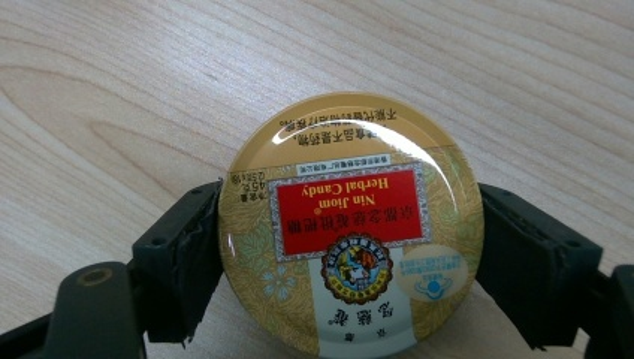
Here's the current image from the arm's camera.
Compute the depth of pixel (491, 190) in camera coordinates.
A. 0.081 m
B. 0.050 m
A. 0.081 m
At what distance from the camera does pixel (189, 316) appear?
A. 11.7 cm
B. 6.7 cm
B. 6.7 cm
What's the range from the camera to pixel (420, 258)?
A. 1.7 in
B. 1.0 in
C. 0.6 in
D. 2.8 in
D. 2.8 in
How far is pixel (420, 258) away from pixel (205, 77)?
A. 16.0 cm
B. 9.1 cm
B. 9.1 cm
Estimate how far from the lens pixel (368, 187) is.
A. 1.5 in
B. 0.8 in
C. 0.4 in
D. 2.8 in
D. 2.8 in
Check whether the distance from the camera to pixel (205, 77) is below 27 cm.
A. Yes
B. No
A. Yes
